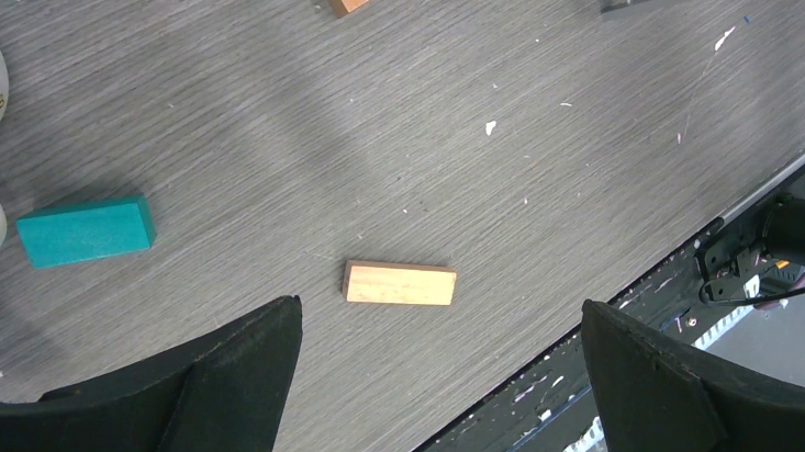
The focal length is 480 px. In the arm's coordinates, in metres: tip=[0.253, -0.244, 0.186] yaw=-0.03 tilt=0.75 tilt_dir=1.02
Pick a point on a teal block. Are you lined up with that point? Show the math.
Teal block: pixel (74, 234)
Going straight down, the gripper lands at: (330, 219)
Error right in the image ≈ -0.128 m
Error up in the image ≈ 0.006 m (as if seen from straight overhead; perspective puts the point's pixel below the landing spot)
Image right, in the arm's axes = (cos(yaw), sin(yaw)) = (cos(-0.03), sin(-0.03)) = (1.000, -0.030)
Image up, in the arm's axes = (-sin(yaw), cos(yaw)) = (0.030, 1.000)
Move = error right × image right + error up × image up = -0.128 × (1.000, -0.030) + 0.006 × (0.030, 1.000) = (-0.128, 0.010) m
New position = tip + move = (0.253, -0.244) + (-0.128, 0.010) = (0.125, -0.234) m
Length of the move = √((-0.128)² + 0.010²) = 0.128 m
Lined up (within 0.02 m)? 0.128 ≥ 0.02, so no
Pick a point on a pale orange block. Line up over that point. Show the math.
Pale orange block: pixel (388, 283)
Going straight down, the gripper lands at: (330, 219)
Error right in the image ≈ 0.032 m
Error up in the image ≈ -0.043 m
Image right, in the arm's axes = (cos(yaw), sin(yaw)) = (cos(-0.03), sin(-0.03)) = (1.000, -0.030)
Image up, in the arm's axes = (-sin(yaw), cos(yaw)) = (0.030, 1.000)
Move = error right × image right + error up × image up = 0.032 × (1.000, -0.030) + (-0.043) × (0.030, 1.000) = (0.031, -0.044) m
New position = tip + move = (0.253, -0.244) + (0.031, -0.044) = (0.284, -0.288) m
Length of the move = √(0.031² + (-0.044)²) = 0.054 m
Lined up to begin with (within 0.02 m)? 0.054 ≥ 0.02, so no
